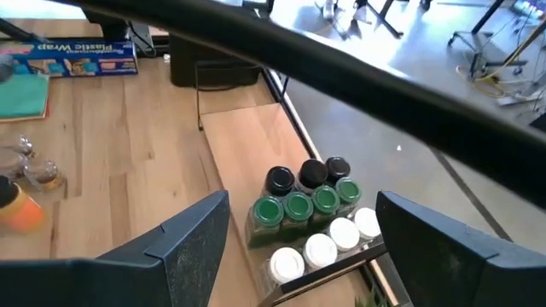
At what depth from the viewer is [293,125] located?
26.67 inches

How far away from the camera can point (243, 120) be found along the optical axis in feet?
2.039

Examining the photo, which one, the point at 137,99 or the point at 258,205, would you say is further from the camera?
the point at 137,99

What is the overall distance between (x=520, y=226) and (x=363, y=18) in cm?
230.0

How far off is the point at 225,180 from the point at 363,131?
5.179ft

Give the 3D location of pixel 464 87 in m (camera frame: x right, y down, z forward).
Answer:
(1.700, -0.622, 2.494)

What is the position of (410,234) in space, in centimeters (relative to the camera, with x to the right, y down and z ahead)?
(4.0, 2.4, 8.3)

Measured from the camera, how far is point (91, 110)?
608 mm

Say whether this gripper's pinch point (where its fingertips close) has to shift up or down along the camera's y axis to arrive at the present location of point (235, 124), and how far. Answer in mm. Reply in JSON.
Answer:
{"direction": "up", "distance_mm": 86}

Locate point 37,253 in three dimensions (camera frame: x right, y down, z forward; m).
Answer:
(-0.378, 0.154, 0.429)

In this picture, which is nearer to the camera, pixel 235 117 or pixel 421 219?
pixel 421 219

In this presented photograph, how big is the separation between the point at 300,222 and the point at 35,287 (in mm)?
373

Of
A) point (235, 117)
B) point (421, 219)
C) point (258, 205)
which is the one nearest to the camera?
point (421, 219)

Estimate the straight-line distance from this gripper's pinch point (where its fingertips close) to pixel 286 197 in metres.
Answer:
0.298

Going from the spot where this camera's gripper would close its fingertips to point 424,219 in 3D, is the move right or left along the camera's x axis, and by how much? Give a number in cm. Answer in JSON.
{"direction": "right", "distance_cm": 3.1}

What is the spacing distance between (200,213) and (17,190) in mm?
465

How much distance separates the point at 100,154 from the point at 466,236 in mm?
628

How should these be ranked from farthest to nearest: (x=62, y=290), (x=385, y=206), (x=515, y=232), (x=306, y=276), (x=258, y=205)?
1. (x=515, y=232)
2. (x=258, y=205)
3. (x=306, y=276)
4. (x=385, y=206)
5. (x=62, y=290)

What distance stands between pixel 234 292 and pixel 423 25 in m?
3.575

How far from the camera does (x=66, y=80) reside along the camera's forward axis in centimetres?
64.3

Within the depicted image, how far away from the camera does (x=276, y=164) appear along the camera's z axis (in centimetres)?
57.0

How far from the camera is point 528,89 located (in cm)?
261.6

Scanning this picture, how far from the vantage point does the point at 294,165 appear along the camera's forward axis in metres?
0.578

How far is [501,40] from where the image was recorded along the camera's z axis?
304.9cm

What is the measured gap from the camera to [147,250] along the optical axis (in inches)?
2.40

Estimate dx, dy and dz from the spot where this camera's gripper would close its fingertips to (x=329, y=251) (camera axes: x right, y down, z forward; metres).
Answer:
(0.059, 0.110, 0.259)
